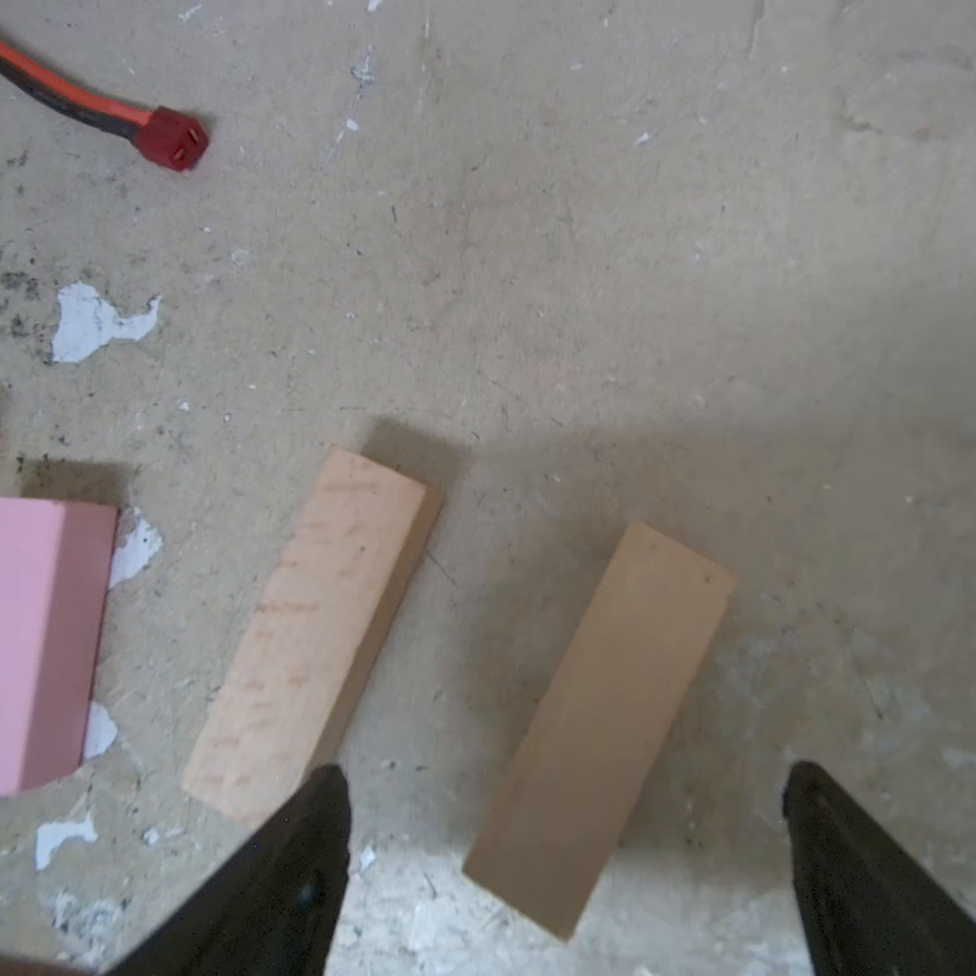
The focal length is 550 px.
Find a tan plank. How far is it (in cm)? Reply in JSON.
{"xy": [595, 737], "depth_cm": 11.2}
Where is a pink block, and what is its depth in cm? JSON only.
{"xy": [10, 642], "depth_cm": 12.3}
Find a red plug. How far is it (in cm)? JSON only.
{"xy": [172, 140], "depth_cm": 14.3}
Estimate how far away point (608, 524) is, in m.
0.130
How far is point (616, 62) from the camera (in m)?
0.145
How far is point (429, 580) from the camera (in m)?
0.132
